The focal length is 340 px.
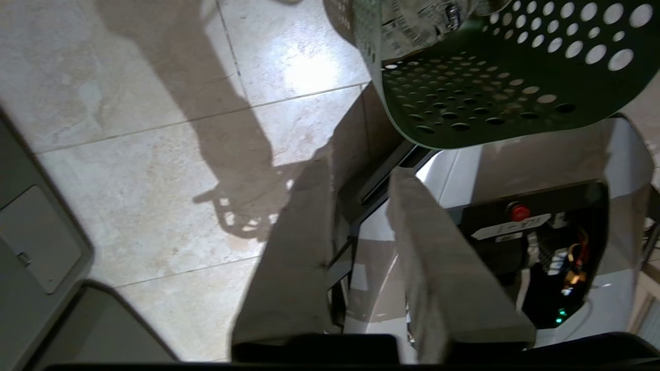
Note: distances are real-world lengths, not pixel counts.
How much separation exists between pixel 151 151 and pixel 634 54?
745 mm

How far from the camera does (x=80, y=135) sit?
0.641 m

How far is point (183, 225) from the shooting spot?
0.768 meters

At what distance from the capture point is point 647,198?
1.569 ft

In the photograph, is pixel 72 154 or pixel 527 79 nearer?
pixel 527 79

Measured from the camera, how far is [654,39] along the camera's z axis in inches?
12.17

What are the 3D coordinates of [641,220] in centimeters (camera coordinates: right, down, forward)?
(46.9, 4.5, 49.5)

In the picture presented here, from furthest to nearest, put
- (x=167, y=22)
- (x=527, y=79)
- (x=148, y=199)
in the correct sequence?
(x=148, y=199), (x=167, y=22), (x=527, y=79)

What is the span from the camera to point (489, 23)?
548 mm

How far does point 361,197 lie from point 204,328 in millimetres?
715

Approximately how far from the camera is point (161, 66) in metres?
0.591

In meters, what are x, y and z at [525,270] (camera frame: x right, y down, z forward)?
(0.361, 0.148, 0.610)

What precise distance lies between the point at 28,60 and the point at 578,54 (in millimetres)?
831

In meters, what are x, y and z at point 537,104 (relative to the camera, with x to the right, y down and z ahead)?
(0.239, -0.098, 0.380)

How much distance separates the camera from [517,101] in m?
0.397

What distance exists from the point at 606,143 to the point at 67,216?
0.959 meters

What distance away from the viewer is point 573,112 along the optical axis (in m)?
0.350

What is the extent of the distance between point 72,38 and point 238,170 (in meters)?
0.354

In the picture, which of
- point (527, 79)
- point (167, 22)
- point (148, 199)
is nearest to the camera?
point (527, 79)

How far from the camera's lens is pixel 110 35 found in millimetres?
560

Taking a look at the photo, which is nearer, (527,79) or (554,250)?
(527,79)

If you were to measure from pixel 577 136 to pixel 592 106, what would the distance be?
0.267ft
